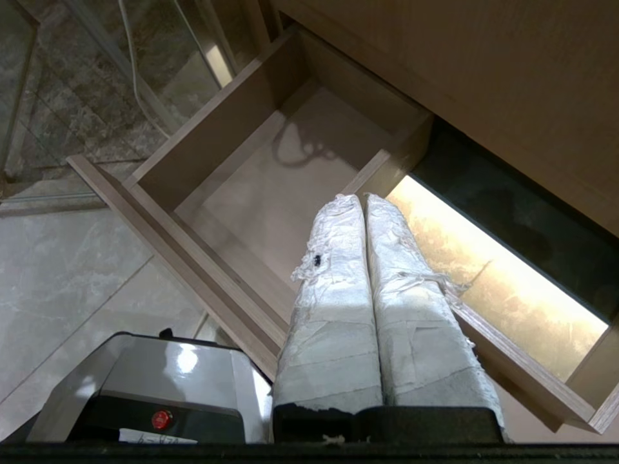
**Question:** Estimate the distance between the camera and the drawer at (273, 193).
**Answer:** 73.2 cm.

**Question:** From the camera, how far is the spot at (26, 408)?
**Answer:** 93.6 cm.

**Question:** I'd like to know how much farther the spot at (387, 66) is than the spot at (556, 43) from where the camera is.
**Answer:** 21.4 cm.

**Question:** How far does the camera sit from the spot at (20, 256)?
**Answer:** 106.7 cm.

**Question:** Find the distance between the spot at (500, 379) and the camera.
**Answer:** 60.3 cm.

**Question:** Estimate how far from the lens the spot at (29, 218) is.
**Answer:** 110.3 cm.

